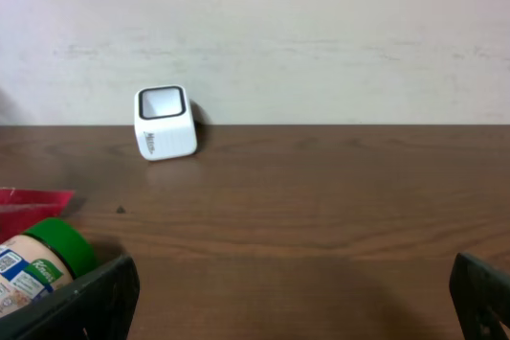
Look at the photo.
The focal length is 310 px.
### Coming at the barcode at [9, 260] from the side nearest the gripper: is that from the left or right in the image?
Right

### Would tapping the barcode at [9, 260] from the left move it closer to the middle of the image?
Yes

